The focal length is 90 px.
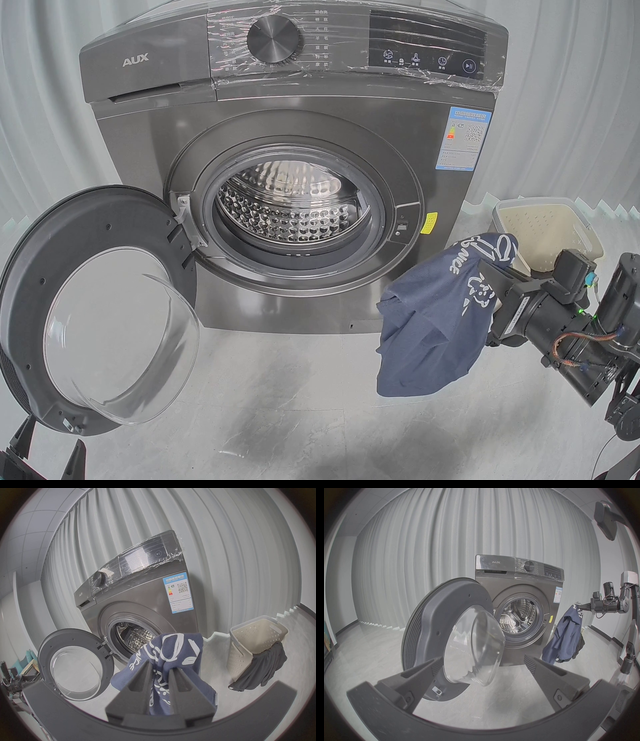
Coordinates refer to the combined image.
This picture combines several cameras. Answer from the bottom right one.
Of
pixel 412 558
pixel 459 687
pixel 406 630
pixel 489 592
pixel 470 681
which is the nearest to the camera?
pixel 406 630

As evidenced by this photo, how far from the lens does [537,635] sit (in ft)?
1.862

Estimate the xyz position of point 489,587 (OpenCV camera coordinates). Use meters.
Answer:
(0.044, -0.148, 0.463)

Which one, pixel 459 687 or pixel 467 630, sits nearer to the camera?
pixel 467 630

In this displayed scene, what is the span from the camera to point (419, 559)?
0.790 meters

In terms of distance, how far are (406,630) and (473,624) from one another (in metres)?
0.159

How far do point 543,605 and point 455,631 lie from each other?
0.568 meters

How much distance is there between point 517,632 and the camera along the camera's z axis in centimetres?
64.9

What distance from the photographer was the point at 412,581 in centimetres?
88.8

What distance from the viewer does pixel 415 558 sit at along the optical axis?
78.2 centimetres

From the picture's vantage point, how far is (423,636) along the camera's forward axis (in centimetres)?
14.0

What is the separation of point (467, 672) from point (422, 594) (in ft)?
3.732

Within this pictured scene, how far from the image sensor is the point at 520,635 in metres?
0.613

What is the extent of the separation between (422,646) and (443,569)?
3.313 ft

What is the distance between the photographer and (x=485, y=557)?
40.7 cm

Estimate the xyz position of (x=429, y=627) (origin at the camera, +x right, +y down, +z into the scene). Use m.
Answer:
(-0.096, 0.024, 0.140)

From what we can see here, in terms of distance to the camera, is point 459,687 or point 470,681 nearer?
point 470,681
